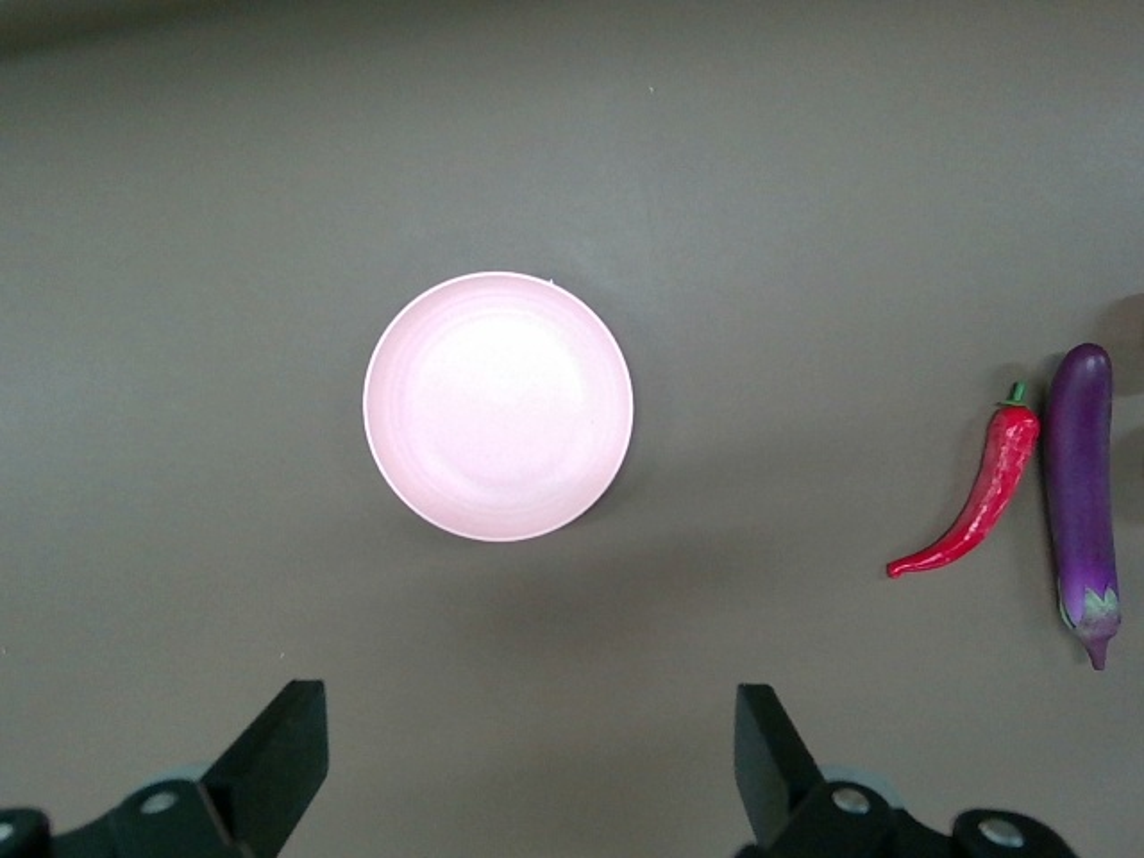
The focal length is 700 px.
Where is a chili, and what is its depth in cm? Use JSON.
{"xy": [973, 504], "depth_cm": 52.7}
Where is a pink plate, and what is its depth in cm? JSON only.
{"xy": [499, 406], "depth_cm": 52.4}
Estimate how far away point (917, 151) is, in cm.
51.0
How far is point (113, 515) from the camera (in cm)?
54.3
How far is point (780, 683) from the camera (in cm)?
55.2
